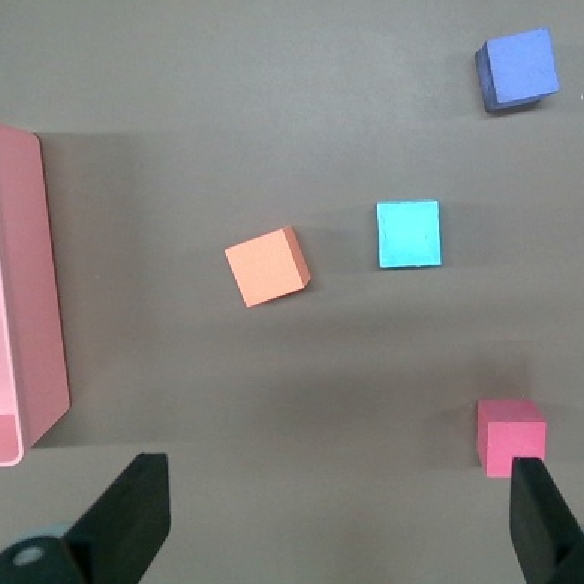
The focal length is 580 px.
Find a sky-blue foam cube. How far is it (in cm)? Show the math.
Pixel: (409, 225)
Edge pixels: (408, 200), (410, 265)
Span in the image = √((410 - 408)² + (265 - 200)²) = 65 px
Actual span ≈ 6.1 cm
Distance = focal length × actual span / span in the image = 580 × 6.1 / 65 = 54.4 cm
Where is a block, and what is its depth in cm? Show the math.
Pixel: (270, 267)
Edge pixels: (236, 279), (302, 254)
Span in the image = √((302 - 236)² + (279 - 254)²) = 71 px
Actual span ≈ 6.7 cm
Distance = focal length × actual span / span in the image = 580 × 6.7 / 71 = 54.7 cm
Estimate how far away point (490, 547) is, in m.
0.655
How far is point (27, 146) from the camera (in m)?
0.565
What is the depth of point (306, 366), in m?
0.627
